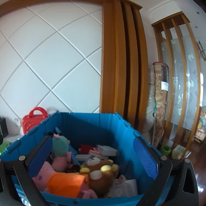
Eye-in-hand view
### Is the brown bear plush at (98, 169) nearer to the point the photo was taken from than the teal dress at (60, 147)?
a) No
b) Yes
b)

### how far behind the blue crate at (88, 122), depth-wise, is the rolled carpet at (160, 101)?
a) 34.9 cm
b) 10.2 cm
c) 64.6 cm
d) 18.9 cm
a)

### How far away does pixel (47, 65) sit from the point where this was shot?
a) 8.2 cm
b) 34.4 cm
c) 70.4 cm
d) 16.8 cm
c)

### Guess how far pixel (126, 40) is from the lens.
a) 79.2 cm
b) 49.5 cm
a)

